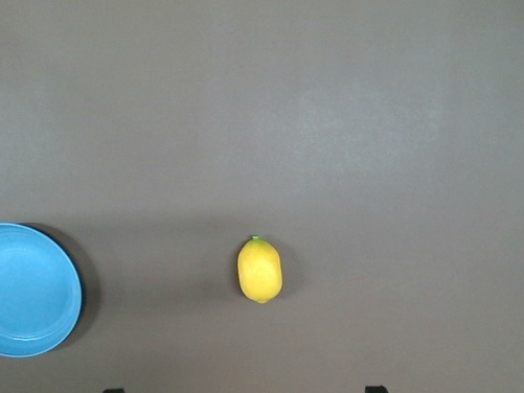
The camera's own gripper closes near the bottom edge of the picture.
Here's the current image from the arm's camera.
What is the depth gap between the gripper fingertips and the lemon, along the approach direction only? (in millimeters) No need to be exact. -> 369mm.
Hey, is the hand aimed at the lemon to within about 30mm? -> Yes.
